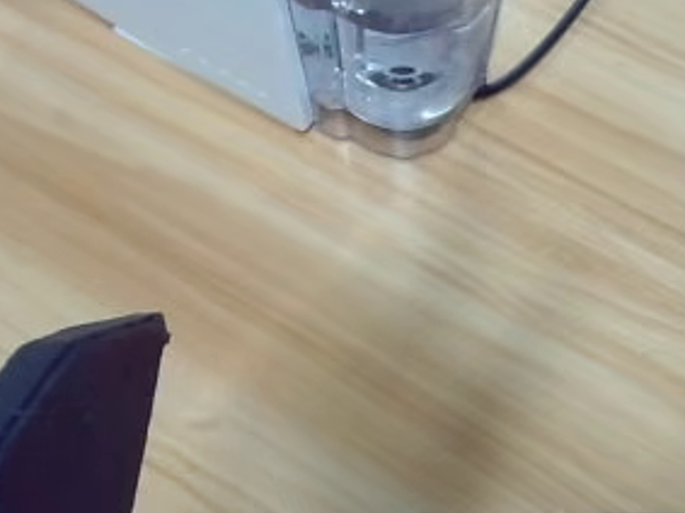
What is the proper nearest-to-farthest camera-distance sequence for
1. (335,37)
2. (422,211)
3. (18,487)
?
(18,487), (335,37), (422,211)

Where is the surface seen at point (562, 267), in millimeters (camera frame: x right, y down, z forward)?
(110, 5, 354)

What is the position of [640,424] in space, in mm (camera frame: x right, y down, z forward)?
(140, 78, 318)

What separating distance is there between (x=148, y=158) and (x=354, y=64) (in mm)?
129

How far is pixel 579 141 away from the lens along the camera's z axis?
0.383 metres

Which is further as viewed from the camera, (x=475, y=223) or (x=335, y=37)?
(x=475, y=223)

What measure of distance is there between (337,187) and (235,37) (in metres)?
0.084

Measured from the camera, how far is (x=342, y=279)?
36.2 cm

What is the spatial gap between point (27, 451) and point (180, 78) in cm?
35.9

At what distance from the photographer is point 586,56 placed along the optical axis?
40.3 cm

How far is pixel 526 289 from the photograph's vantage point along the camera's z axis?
351 millimetres

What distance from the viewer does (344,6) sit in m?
0.297

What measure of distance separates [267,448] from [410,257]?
0.384 ft

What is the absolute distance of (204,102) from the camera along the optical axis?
0.410m

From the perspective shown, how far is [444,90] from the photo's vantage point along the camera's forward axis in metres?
0.346

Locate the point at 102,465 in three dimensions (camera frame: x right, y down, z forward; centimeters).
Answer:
(-3.2, 2.8, 9.9)

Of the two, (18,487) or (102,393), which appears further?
(102,393)

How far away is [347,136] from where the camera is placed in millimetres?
392

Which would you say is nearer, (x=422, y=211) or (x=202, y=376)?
(x=202, y=376)

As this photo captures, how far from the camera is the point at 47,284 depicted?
14.69 inches

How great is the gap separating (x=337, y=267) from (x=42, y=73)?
0.647 ft

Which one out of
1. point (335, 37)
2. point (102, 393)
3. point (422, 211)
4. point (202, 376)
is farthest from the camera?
point (422, 211)

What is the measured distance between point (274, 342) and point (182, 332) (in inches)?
1.76
